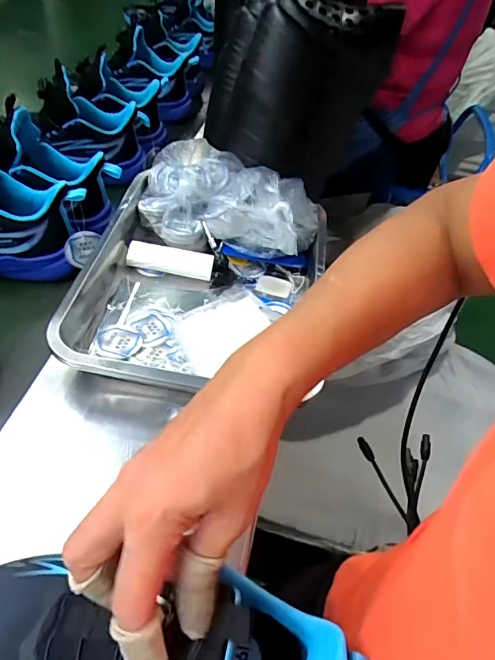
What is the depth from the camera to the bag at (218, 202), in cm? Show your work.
Edges: (148, 175), (311, 244)
Real size across the view ≈ 22.8 cm
Apparent size = sqrt((311 - 148)^2 + (244 - 175)^2) = 177 px
Focal length ≈ 460 px
Distance = focal length * real size / apparent size = 460 * 22.8 / 177 = 59.3 cm
